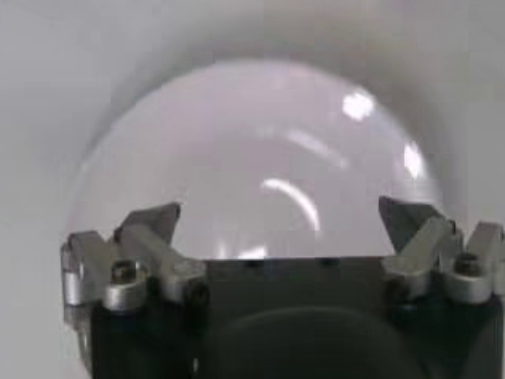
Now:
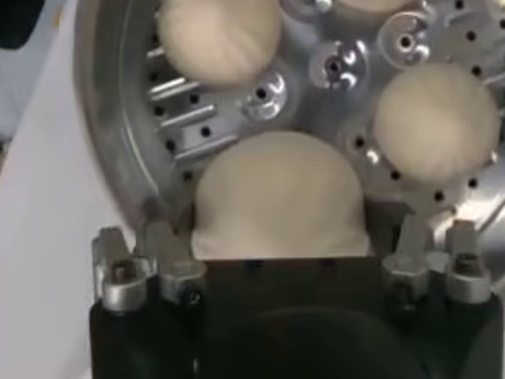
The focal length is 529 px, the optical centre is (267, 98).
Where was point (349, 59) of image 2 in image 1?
out of view
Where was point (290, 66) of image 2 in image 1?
out of view
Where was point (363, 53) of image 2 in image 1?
out of view
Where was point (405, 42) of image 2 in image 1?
out of view
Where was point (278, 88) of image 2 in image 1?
out of view
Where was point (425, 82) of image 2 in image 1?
out of view
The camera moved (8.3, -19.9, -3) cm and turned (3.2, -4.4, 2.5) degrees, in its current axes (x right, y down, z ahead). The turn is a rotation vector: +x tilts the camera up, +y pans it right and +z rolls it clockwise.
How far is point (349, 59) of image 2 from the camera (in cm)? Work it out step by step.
In image 1: out of view, so can't triangulate
Depth by eye ≈ 34.4 cm
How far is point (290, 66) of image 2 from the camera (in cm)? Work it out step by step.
In image 1: out of view, so can't triangulate
Depth by eye ≈ 34.5 cm
